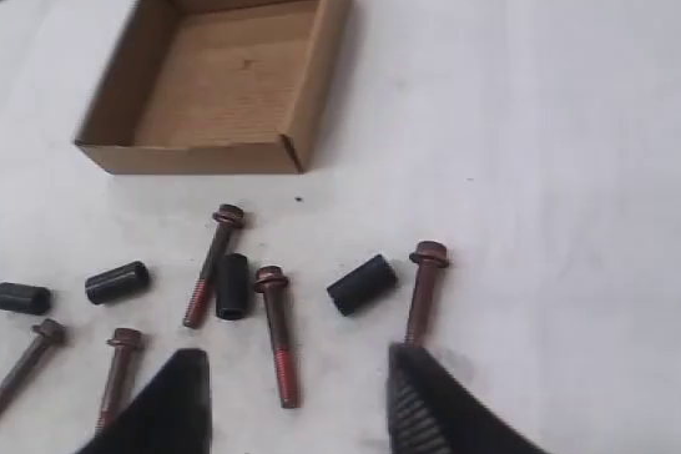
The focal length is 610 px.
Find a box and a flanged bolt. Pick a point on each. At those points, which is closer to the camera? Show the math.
Box: pixel (215, 82), depth ≈ 43.6 cm
Flanged bolt: pixel (271, 280), depth ≈ 32.9 cm
Depths: 32.9 < 43.6
Closer: flanged bolt
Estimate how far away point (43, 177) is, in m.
0.449
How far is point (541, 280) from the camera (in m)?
0.296
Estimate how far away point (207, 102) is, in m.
0.428
